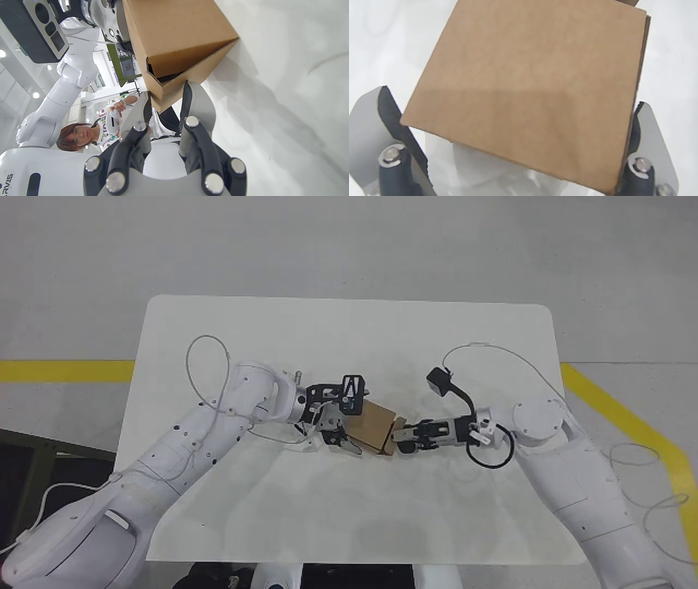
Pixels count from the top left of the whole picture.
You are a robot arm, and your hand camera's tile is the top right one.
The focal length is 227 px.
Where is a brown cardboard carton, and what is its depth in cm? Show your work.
Location: (533, 61)
Opposite edges: (445, 28), (636, 89)
Size in the image = sqrt((636 - 445)^2 + (89 - 28)^2) = 201 px
Physical size ≈ 8.1 cm
Depth = focal length * physical size / size in the image = 227 * 8.1 / 201 = 9.1 cm
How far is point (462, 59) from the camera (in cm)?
8.8
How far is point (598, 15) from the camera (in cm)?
9.6
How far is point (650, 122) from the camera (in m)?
0.100
